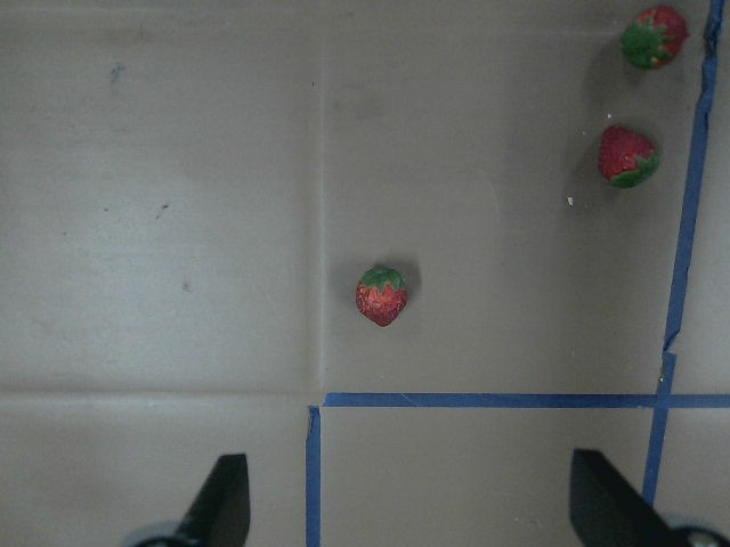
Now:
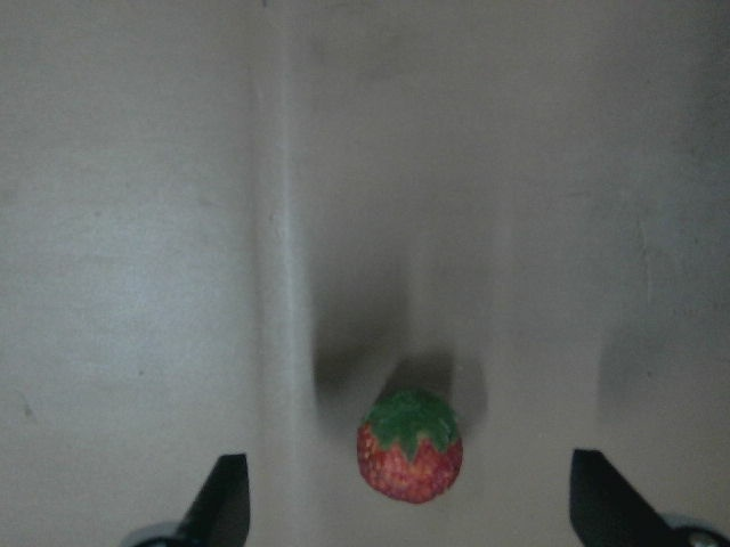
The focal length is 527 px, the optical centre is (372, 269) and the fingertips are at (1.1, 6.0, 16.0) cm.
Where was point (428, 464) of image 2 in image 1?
[389, 295]
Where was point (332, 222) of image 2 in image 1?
[343, 186]
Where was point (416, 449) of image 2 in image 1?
[384, 288]
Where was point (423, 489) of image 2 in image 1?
[387, 308]
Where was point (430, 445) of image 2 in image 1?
[390, 286]
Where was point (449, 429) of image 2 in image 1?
[400, 281]
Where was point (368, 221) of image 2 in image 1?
[361, 186]
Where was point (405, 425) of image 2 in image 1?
[378, 278]
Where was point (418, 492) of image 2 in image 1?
[385, 309]
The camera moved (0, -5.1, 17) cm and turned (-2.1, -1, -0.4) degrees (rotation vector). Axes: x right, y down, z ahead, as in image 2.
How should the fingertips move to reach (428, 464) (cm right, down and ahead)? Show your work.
In image 1: (389, 295)
Lens distortion: small
Without the rotation = (389, 295) rotated by (2.1, 1, 0.4) degrees = (398, 276)
Shift in y = 276 - 464 = -188 px
Pixels from centre = 276 - 269 = 7 px
Depth = (focal length * move down - pixels from centre * move ahead) / shift = (527 * (-5.1) - 7 * 17) / (-188) = (-2687.7 - 119) / (-188) = -2806.7 / (-188) = 14.9 cm
Right of the camera = (x - centre x) * depth / focal length = (428 - 372) * 14.9 / 527 = 1.6 cm
Down from the camera = (y - centre y) * depth / focal length = (464 - 269) * 14.9 / 527 = 5.5 cm
From the fingertips = (right, down, depth) - fingertips = (1.6, 5.5, 14.9) - (1.1, 6.0, 16.0) = (0.5, -0.5, -1.1) cm
Would the fingertips close on that exact spot? yes
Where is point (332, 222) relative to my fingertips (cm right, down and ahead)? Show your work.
In image 1: (343, 186)
Lens distortion: small
Without the rotation = (343, 186) rotated by (2.1, 1, 0.4) degrees = (353, 166)
Shift in y = 166 - 222 = -56 px
Pixels from centre = 166 - 269 = -103 px
Depth = (focal length * move down - pixels from centre * move ahead) / shift = (527 * (-5.1) - (-103) * 17) / (-56) = (-2687.7 - (-1751)) / (-56) = -936.7 / (-56) = 16.7 cm
Right of the camera = (x - centre x) * depth / focal length = (332 - 372) * 16.7 / 527 = -1.3 cm
Down from the camera = (y - centre y) * depth / focal length = (222 - 269) * 16.7 / 527 = -1.5 cm
From the fingertips = (right, down, depth) - fingertips = (-1.3, -1.5, 16.7) - (1.1, 6.0, 16.0) = (-2.4, -7.5, 0.7) cm
Would the fingertips close on that exact spot? no
